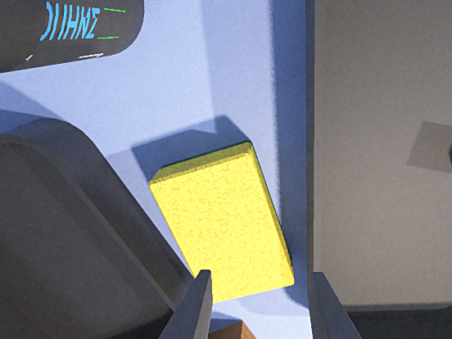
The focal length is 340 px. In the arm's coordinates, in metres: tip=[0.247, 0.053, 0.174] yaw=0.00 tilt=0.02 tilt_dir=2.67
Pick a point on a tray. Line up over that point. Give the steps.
Tray: at (75, 265)
Where the gripper would land: (266, 152)
Gap right in the image ≈ -0.163 m
Gap up in the image ≈ -0.109 m
Image right, in the arm's axes = (cos(yaw), sin(yaw)) = (cos(0.00), sin(0.00)) = (1.000, 0.000)
Image up, in the arm's axes = (-sin(yaw), cos(yaw)) = (0.000, 1.000)
Move = gap right · image right + gap up · image up = -0.163 · (1.000, 0.000) + (-0.109) · (0.000, 1.000) = (-0.163, -0.109) m
Goal = tip + move = (0.247, 0.053) + (-0.163, -0.109) = (0.084, -0.056) m
Length of the move = √((-0.163)² + (-0.109)²) = 0.196 m
Lined up already (within 0.02 m)? 0.196 ≥ 0.02, so no
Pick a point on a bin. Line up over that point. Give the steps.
Bin: at (399, 179)
Where the gripper would land: (266, 152)
Gap right in the image ≈ 0.101 m
Gap up in the image ≈ -0.017 m
Image right, in the arm's axes = (cos(yaw), sin(yaw)) = (cos(0.00), sin(0.00)) = (1.000, 0.000)
Image up, in the arm's axes = (-sin(yaw), cos(yaw)) = (0.000, 1.000)
Move = gap right · image right + gap up · image up = 0.101 · (1.000, 0.000) + (-0.017) · (0.000, 1.000) = (0.101, -0.017) m
Goal = tip + move = (0.247, 0.053) + (0.101, -0.017) = (0.348, 0.036) m
Length of the move = √(0.101² + (-0.017)²) = 0.102 m
Lined up already (within 0.02 m)? 0.102 ≥ 0.02, so no
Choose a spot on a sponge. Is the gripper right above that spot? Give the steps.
Sponge: at (225, 220)
Where the gripper would land: (266, 152)
Gap right in the image ≈ -0.027 m
Gap up in the image ≈ -0.041 m
Image right, in the arm's axes = (cos(yaw), sin(yaw)) = (cos(0.00), sin(0.00)) = (1.000, 0.000)
Image up, in the arm's axes = (-sin(yaw), cos(yaw)) = (0.000, 1.000)
Move = gap right · image right + gap up · image up = -0.027 · (1.000, 0.000) + (-0.041) · (0.000, 1.000) = (-0.027, -0.041) m
Goal = tip + move = (0.247, 0.053) + (-0.027, -0.041) = (0.220, 0.012) m
Length of the move = √((-0.027)² + (-0.041)²) = 0.049 m
Lined up (within 0.02 m)? 0.049 ≥ 0.02, so no
